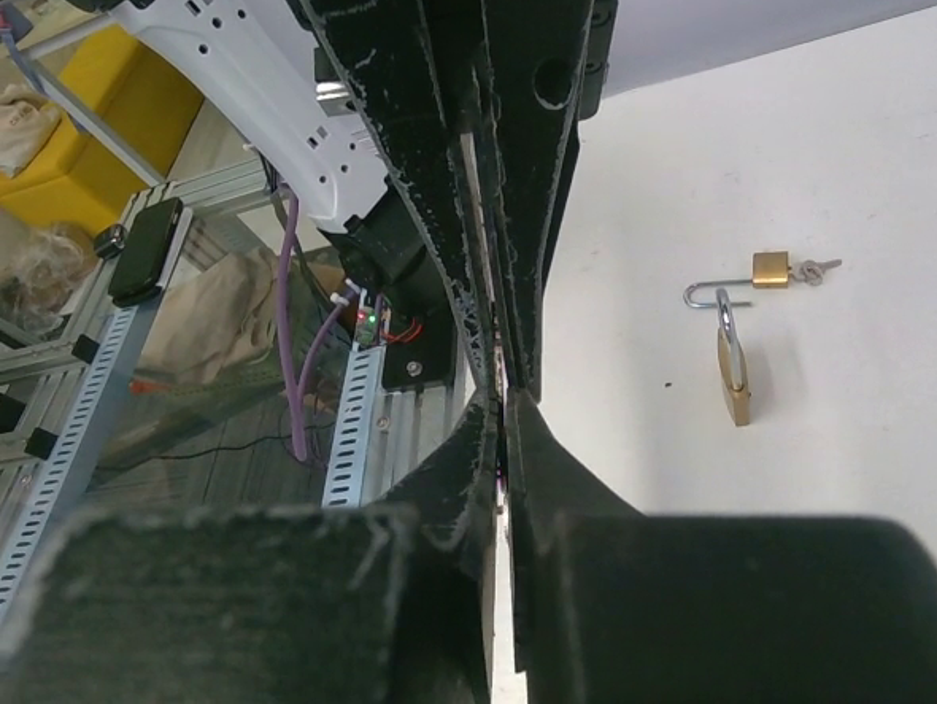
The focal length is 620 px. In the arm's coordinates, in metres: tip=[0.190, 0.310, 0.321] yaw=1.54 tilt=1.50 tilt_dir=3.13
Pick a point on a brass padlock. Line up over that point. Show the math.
Brass padlock: pixel (728, 345)
Going straight down, the gripper lands at: (504, 400)
Offset right in the image ≈ 0.071 m
Offset up in the image ≈ 0.165 m
Image right, in the arm's axes = (cos(yaw), sin(yaw)) = (cos(1.54), sin(1.54)) = (0.031, 1.000)
Image up, in the arm's axes = (-sin(yaw), cos(yaw)) = (-1.000, 0.031)
Move = offset right × image right + offset up × image up = 0.071 × (0.031, 1.000) + 0.165 × (-1.000, 0.031) = (-0.163, 0.076) m
New position = tip + move = (0.190, 0.310) + (-0.163, 0.076) = (0.027, 0.386) m
Length of the move = √((-0.163)² + 0.076²) = 0.180 m
Already lined up (within 0.02 m)? 0.180 ≥ 0.02, so no
